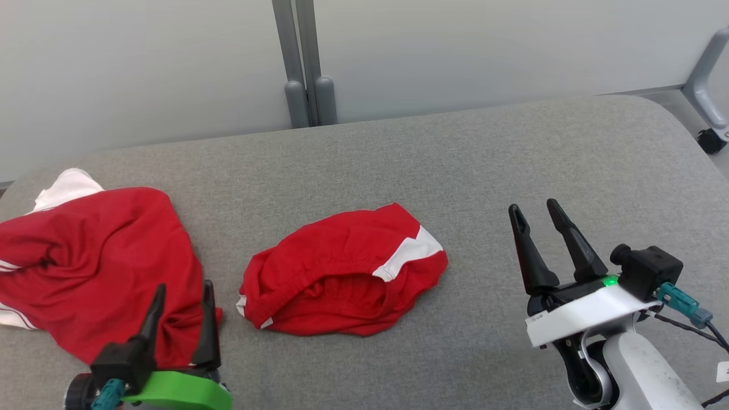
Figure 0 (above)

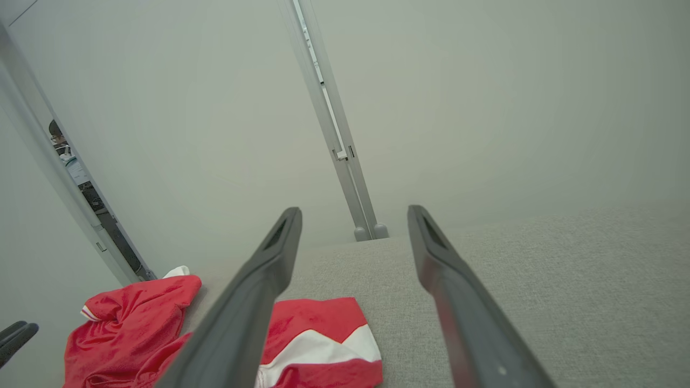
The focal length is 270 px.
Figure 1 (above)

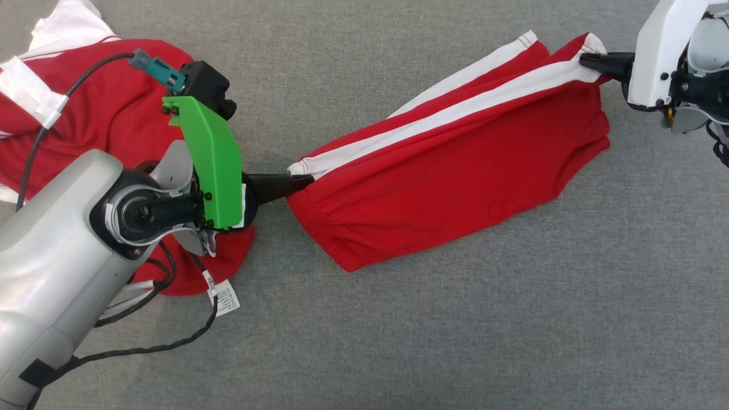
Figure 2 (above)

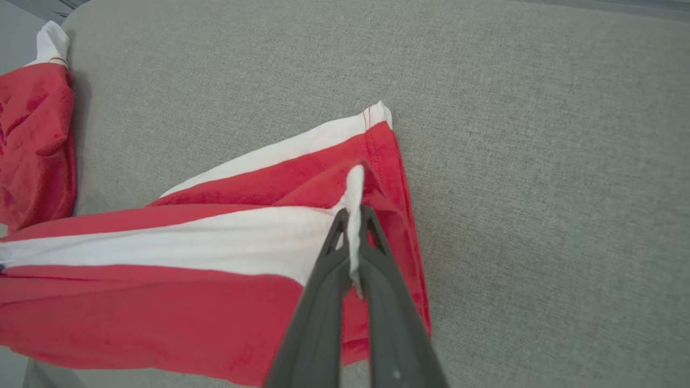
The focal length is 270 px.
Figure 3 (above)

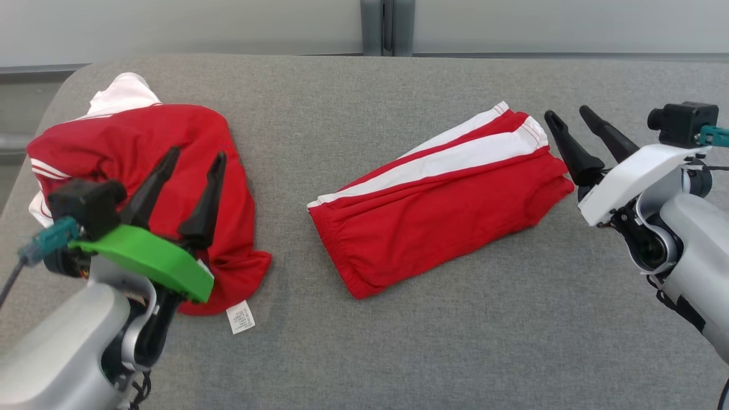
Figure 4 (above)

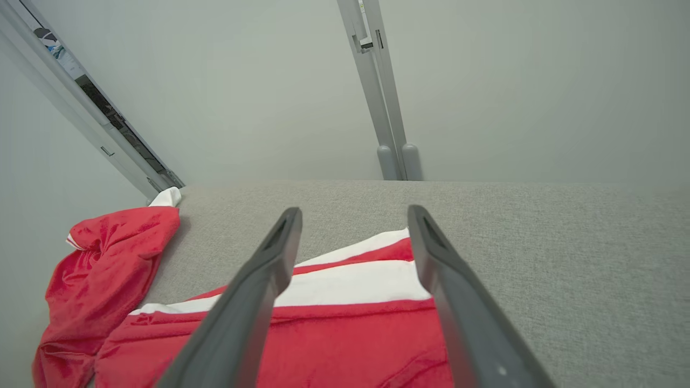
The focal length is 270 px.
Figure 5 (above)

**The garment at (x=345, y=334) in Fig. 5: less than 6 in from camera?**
No

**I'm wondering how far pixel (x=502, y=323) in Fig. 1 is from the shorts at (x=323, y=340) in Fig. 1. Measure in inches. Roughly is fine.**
~8 in

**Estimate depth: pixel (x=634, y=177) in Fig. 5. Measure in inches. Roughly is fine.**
~21 in

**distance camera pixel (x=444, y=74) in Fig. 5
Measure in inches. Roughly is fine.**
~21 in

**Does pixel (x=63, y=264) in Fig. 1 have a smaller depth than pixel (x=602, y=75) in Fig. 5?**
No

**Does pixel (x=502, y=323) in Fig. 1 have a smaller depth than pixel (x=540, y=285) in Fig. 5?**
Yes

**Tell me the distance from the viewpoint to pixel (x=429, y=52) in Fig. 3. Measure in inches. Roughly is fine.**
~8 in

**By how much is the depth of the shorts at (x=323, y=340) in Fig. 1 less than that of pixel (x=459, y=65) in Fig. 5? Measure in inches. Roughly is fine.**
11 in

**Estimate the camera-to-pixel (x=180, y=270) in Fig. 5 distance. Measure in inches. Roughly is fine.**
~14 in

